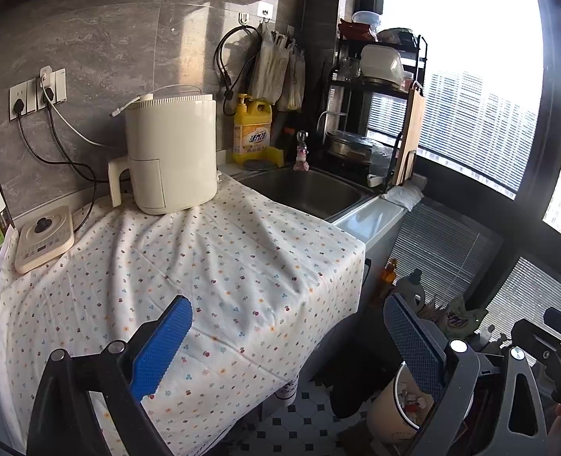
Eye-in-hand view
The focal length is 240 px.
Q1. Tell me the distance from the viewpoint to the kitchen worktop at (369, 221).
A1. 55.5 cm

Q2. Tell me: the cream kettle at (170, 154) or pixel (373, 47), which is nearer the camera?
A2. the cream kettle at (170, 154)

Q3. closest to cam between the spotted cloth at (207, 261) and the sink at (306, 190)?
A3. the spotted cloth

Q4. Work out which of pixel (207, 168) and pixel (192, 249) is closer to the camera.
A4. pixel (192, 249)

